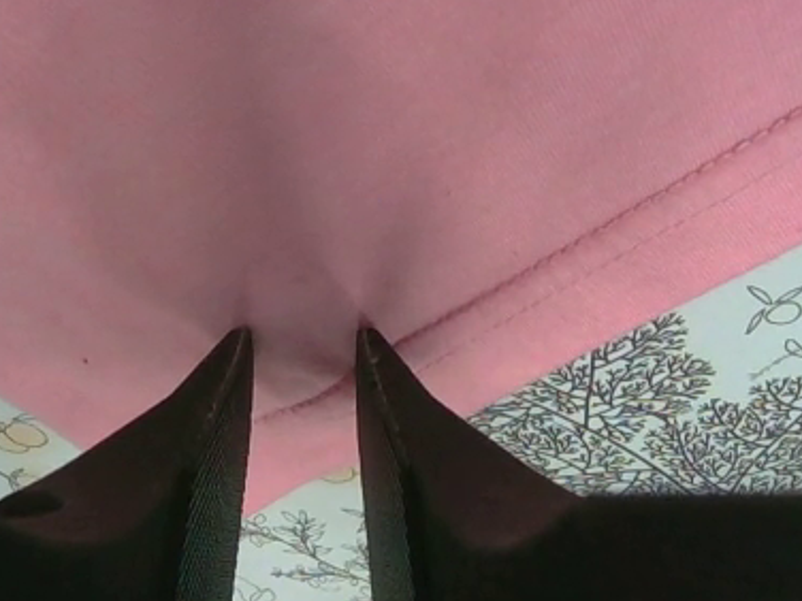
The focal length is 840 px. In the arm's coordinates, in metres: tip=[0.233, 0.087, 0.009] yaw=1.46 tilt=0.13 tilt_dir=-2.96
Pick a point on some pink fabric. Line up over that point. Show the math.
Pink fabric: at (84, 45)
Spot straight below the gripper: (302, 338)
Gap right in the image ~ -0.029 m
Gap up in the image ~ 0.059 m
Image right, in the arm's axes = (cos(yaw), sin(yaw)) = (cos(1.46), sin(1.46)) = (0.111, 0.994)
Image up, in the arm's axes = (-sin(yaw), cos(yaw)) = (-0.994, 0.111)
Move = gap right * image right + gap up * image up = -0.029 * (0.111, 0.994) + 0.059 * (-0.994, 0.111) = (-0.062, -0.022) m
New position = tip + move = (0.233, 0.087) + (-0.062, -0.022) = (0.171, 0.065) m
Distance to move = sqrt((-0.062)**2 + (-0.022)**2) = 0.066 m
Already lined up (within 0.02 m)? 0.066 >= 0.02, so no
